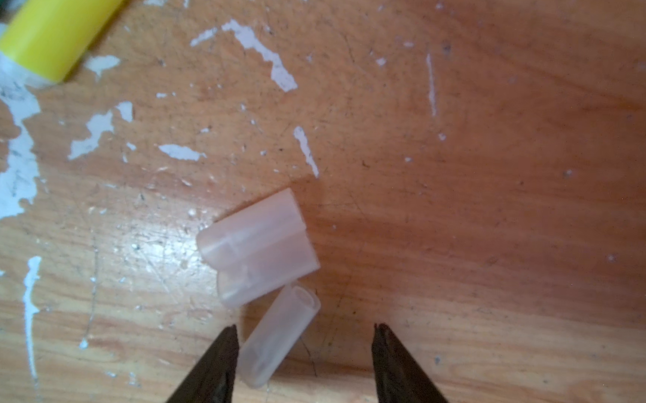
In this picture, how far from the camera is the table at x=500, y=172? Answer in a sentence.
The table at x=500, y=172 appears at a camera distance of 10.2 cm.
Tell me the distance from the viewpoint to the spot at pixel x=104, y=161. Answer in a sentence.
In this image, the depth of the spot at pixel x=104, y=161 is roughly 8.8 cm.
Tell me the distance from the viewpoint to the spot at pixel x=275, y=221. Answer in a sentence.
The distance between the lens and the spot at pixel x=275, y=221 is 8.5 cm.
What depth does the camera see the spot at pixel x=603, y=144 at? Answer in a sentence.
From the lens, the spot at pixel x=603, y=144 is about 10.3 cm away.
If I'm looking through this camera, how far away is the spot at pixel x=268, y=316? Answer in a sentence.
The distance from the camera to the spot at pixel x=268, y=316 is 9.4 cm.
